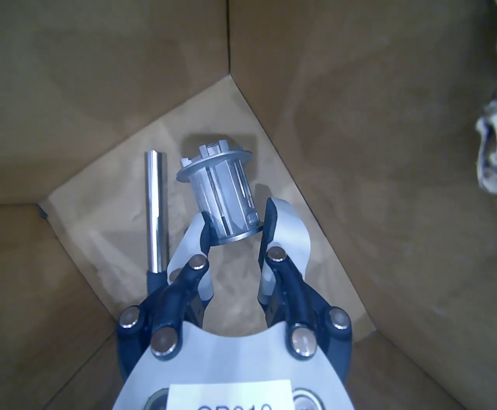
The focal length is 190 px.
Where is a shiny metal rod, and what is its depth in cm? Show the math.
Pixel: (157, 210)
Endpoints: (146, 222), (167, 221)
Span in pixels = √((167 - 146)² + (222 - 221)²) = 21 px
Physical span ≈ 1.7 cm
Depth = focal length · physical span / span in pixels = 190 · 1.7 / 21 = 15.4 cm
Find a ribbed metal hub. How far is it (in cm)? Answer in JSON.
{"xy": [218, 189], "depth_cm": 11.5}
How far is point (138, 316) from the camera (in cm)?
6.8
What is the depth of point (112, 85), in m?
0.11
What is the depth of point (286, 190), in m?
0.18
